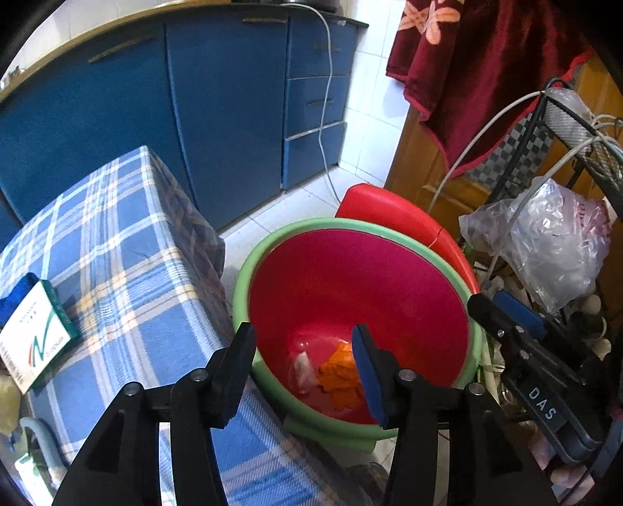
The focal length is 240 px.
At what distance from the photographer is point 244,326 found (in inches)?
4.29

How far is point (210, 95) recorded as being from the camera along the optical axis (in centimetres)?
47.2

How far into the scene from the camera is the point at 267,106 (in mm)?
640

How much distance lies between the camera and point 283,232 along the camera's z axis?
0.26 m

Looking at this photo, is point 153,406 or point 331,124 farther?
point 331,124

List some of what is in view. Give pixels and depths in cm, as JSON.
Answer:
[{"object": "checked tablecloth", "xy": [128, 249], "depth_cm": 15.9}]

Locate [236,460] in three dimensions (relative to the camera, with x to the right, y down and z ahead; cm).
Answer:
(-3.7, 10.3, 9.3)

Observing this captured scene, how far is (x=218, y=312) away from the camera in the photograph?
18.8 centimetres

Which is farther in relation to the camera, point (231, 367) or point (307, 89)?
point (307, 89)

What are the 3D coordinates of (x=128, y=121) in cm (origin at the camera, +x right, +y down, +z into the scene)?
(-39.5, -32.2, 35.2)

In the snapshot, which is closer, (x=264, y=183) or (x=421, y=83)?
(x=421, y=83)

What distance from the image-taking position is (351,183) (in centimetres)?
113.4

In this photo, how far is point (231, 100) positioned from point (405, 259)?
61.2 centimetres

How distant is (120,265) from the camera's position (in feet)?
0.49

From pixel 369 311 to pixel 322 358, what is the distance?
4.84 inches

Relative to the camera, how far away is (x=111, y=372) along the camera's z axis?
0.11m

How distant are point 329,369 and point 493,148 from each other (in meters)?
0.79

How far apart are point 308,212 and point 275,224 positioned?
15.8cm
